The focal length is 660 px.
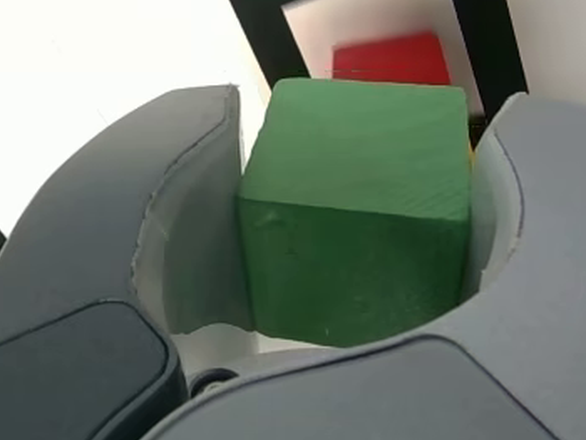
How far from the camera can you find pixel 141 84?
27.6 cm

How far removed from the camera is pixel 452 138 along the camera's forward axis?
4.44 inches

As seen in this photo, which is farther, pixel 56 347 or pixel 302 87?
pixel 302 87

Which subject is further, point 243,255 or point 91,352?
point 243,255

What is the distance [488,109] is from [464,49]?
0.097 ft

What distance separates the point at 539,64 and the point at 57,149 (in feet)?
0.705

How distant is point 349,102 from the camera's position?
121 mm

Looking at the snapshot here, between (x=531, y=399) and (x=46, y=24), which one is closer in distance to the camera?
(x=531, y=399)

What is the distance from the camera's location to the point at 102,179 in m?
0.090

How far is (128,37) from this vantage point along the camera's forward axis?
26.3 centimetres

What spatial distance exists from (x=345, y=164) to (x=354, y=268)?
17 mm

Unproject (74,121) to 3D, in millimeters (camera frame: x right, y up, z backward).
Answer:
(-100, 45, -291)

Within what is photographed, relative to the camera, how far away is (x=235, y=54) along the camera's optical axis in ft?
0.866

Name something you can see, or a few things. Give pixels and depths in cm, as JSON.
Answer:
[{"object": "green cube", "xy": [360, 154], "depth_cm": 11.2}]

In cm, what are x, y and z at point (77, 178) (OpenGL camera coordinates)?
(-3.1, 0.6, -9.1)

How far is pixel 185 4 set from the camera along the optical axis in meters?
0.252

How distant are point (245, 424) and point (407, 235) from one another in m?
0.052

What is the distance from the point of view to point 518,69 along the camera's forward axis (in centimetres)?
25.9
